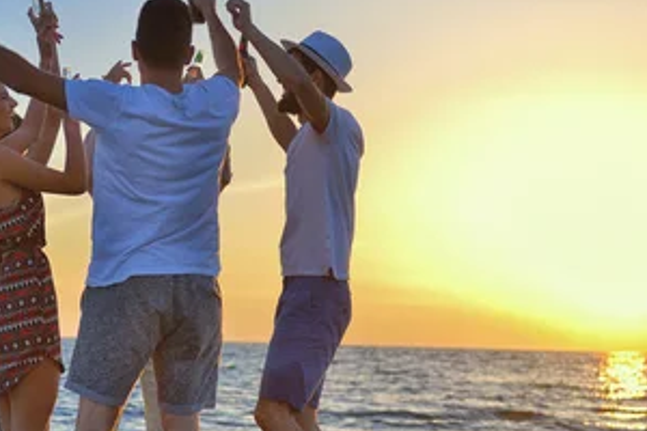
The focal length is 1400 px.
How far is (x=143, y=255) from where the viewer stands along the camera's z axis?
4.76 meters

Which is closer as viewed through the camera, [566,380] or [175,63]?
[175,63]

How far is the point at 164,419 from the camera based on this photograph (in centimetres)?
498

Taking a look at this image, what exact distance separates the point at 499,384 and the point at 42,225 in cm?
4427

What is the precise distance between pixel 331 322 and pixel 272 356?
0.92ft

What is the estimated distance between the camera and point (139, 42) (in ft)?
16.1

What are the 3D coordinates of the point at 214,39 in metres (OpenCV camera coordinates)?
(-0.40, -0.65, 5.17)

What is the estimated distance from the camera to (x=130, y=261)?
15.6 feet

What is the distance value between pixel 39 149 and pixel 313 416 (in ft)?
5.25

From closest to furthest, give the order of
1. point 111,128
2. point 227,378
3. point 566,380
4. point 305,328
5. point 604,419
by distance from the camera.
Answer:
point 111,128 < point 305,328 < point 604,419 < point 227,378 < point 566,380

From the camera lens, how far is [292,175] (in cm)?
574

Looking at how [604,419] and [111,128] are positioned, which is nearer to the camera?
[111,128]

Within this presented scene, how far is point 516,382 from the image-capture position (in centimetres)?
5185

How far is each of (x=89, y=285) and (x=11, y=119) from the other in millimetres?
911

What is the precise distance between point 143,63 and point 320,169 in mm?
1061

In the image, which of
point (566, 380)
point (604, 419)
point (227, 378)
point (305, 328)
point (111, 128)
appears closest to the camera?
point (111, 128)

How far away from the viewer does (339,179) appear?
574 centimetres

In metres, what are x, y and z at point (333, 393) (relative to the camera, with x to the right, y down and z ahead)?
(0.25, 4.79, 38.00)

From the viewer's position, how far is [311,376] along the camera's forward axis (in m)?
5.62

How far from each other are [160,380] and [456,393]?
1388 inches

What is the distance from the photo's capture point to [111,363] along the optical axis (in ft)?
15.6

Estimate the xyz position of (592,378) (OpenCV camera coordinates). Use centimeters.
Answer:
(1196, 726, 6362)

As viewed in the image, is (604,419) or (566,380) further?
(566,380)
